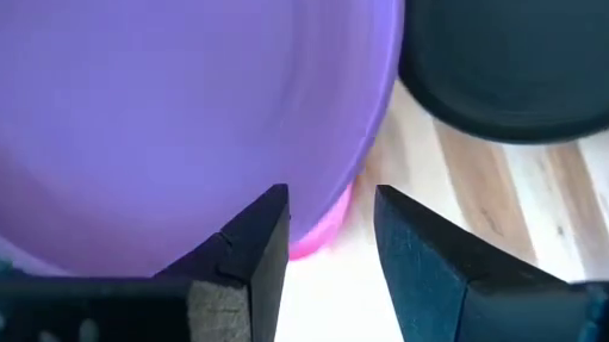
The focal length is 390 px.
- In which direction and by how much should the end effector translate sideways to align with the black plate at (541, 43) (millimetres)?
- Just about 148 mm to the right.
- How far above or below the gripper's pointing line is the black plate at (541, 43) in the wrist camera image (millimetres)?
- Go 26 mm up.
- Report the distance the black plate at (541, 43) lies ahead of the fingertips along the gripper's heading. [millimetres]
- About 163 mm along the axis.
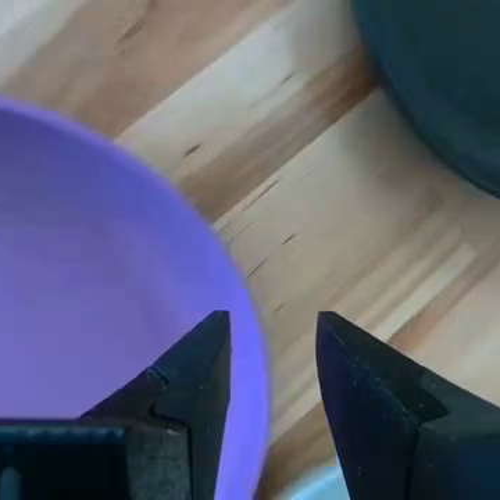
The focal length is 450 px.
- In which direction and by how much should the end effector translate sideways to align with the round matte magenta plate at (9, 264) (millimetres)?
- Just about 86 mm to the left.
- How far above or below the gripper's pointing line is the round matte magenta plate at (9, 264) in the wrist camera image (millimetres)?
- Go 2 mm up.
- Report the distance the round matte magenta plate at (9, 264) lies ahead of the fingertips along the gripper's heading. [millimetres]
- About 40 mm along the axis.
